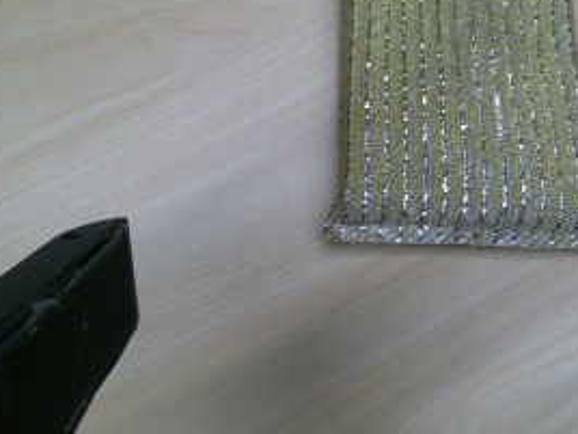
Measure how far the point at 389,236 and the sponge at 469,102 are from each other. No need to be exact. Write numbers in words. Six centimetres.
Depth reading at the sponge at 469,102? No need to be exact. Write numbers in words. Seventeen centimetres.
Tell me how far into the scene the point at 149,355 sits, measured from the camera. No need to be exact. Write numbers in words. Fifteen centimetres.
Between the point at 410,9 and the point at 326,335, which is nearer the lens? The point at 326,335.
From the camera, how far is the point at 391,178? No need to be exact. Write numbers in words. Sixteen centimetres.
I'd like the distance from the camera to the point at 389,236. No need to be exact. Write numbers in words. Fifteen centimetres.
What distance separates the point at 382,55 from the camera? No need to be exact. Write numbers in words. Seventeen centimetres.
